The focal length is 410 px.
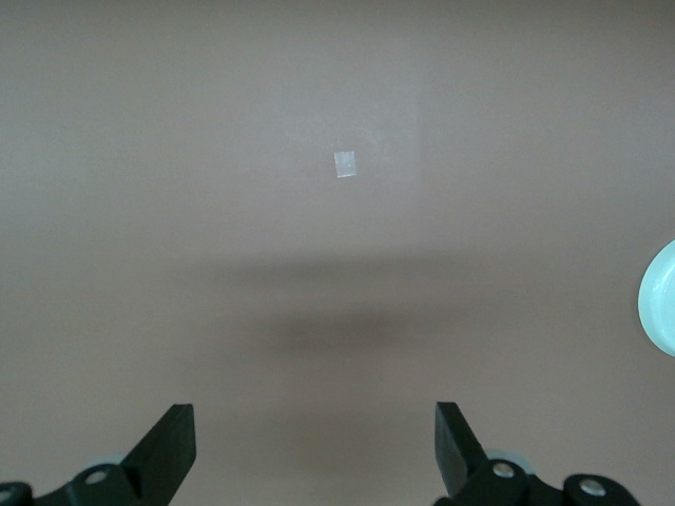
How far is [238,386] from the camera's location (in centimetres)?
54.8

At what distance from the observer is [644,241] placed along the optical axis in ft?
1.69

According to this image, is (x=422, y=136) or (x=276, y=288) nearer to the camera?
(x=422, y=136)

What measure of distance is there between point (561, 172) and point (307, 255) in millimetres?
331

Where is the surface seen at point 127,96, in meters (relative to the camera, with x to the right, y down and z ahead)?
(-0.258, -0.195, 0.490)

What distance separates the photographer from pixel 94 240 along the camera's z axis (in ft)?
1.70

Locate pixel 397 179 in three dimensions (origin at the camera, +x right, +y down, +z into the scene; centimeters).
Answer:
(6.9, -9.6, 50.4)

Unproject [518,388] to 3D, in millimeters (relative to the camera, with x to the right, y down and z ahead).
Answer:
(238, 176, 546)

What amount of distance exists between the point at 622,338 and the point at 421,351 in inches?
10.49

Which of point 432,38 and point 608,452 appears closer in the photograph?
point 432,38

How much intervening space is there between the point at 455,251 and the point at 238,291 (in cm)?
28.1

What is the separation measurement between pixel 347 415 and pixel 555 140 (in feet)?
1.45

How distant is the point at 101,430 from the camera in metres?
0.56

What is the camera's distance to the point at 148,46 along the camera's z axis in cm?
48.1

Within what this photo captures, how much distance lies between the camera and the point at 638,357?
0.54 m

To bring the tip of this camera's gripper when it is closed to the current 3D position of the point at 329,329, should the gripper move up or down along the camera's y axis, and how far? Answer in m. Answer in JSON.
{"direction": "down", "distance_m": 0.032}

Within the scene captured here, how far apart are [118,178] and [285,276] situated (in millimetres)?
240

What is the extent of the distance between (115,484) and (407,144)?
1.514 feet

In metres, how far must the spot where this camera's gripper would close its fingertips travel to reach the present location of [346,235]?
0.36

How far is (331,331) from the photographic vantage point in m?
0.54

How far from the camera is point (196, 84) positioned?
0.49 m

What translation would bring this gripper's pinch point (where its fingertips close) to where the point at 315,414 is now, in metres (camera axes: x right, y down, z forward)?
(-0.023, 0.151, 0.389)

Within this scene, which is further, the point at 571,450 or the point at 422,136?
the point at 571,450

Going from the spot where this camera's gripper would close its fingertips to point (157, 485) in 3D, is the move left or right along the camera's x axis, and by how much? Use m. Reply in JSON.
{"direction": "left", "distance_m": 0.044}

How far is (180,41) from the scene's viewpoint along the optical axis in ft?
1.57
